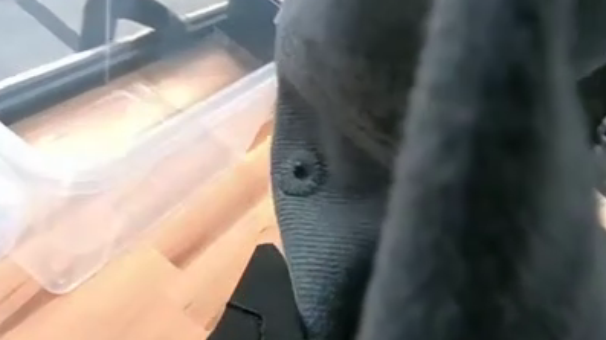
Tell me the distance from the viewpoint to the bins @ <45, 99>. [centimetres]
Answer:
About 42 centimetres from the camera.
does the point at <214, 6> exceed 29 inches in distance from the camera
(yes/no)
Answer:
No.
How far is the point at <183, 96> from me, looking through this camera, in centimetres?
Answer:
51 centimetres.
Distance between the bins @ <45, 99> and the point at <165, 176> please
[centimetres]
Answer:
Around 17 centimetres, point to point.
